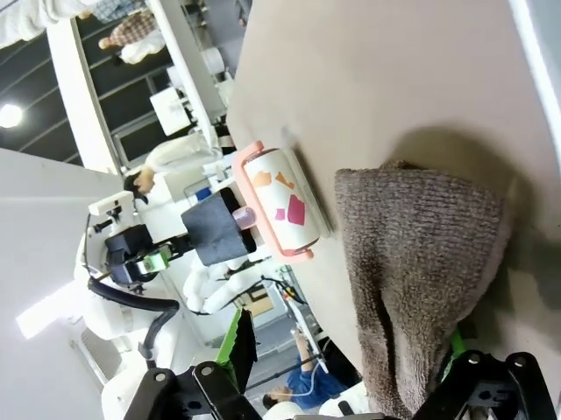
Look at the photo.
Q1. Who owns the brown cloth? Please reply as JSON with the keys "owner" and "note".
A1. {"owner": null, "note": "The photo can't show who owns the cloth."}

Q2. Seen from the camera, which is farther off, point (60, 115) or the cloth located at (421, 263)? Format: JSON
A2. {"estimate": "point (60, 115)"}

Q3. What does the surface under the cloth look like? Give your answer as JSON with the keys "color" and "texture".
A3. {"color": "beige", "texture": "smooth"}

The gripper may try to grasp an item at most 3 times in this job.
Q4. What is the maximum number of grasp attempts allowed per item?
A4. The gripper is allowed at most 3 attempts per item.

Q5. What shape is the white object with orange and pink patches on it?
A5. Roughly a cylinder

